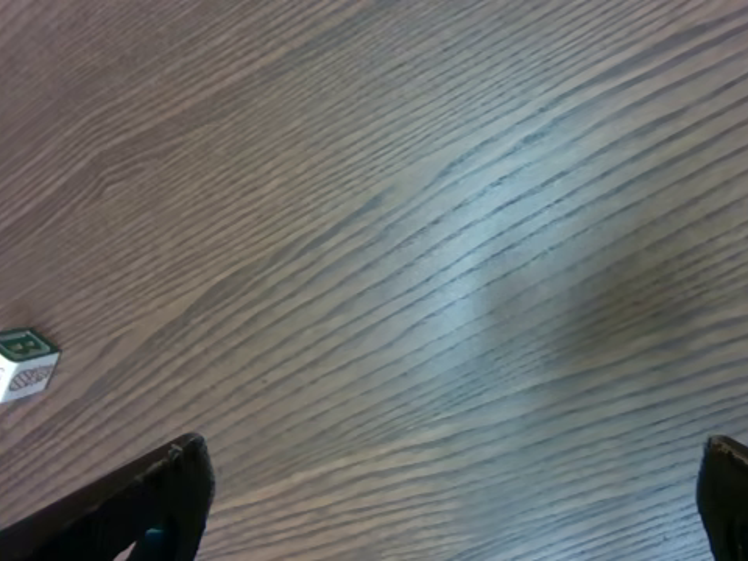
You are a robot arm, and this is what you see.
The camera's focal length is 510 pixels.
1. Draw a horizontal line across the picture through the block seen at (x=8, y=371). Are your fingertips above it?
no
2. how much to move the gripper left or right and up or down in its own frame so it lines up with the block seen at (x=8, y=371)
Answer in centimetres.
26.0 centimetres to the left, 9.9 centimetres down
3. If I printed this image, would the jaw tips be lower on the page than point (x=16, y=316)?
yes
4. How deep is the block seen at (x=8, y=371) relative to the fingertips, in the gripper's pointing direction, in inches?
6.7 inches
